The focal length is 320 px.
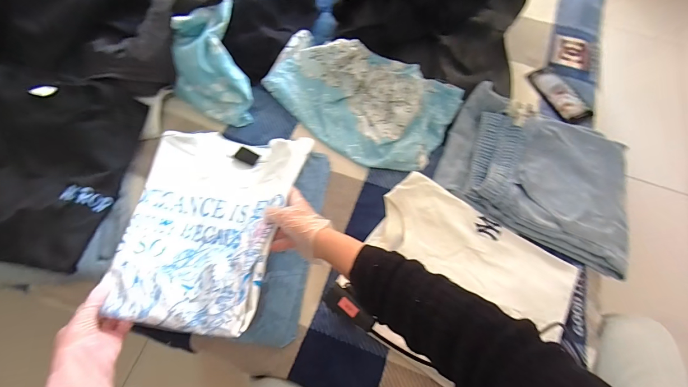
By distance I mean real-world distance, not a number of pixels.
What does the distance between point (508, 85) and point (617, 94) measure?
4.254ft

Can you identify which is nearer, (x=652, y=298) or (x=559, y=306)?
(x=559, y=306)

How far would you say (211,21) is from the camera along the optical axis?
618 millimetres

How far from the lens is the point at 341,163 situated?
644 millimetres

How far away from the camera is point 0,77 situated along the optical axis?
572 millimetres

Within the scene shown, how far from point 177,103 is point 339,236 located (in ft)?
1.629

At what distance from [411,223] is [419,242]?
3.7 centimetres

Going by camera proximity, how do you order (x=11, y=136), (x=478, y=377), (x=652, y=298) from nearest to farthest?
1. (x=478, y=377)
2. (x=11, y=136)
3. (x=652, y=298)

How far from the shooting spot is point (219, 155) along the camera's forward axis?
0.621m

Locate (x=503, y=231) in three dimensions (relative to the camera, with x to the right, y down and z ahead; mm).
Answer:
(287, 69, 575)

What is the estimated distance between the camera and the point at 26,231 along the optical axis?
0.525 m

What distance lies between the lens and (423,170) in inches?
24.36

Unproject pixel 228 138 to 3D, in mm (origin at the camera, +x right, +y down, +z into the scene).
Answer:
(-236, -113, 653)

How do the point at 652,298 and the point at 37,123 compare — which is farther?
the point at 652,298

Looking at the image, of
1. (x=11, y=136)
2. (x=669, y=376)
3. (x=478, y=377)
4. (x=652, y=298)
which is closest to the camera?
(x=478, y=377)

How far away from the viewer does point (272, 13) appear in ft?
2.230

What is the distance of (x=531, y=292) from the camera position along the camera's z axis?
535 mm

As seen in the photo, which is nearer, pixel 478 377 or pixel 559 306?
pixel 478 377

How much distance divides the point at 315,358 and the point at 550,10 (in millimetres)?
960

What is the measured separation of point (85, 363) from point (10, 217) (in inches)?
13.18

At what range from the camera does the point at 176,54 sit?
0.624m

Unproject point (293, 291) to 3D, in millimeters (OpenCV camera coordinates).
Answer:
(-84, 165, 536)

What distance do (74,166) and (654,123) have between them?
76.82 inches
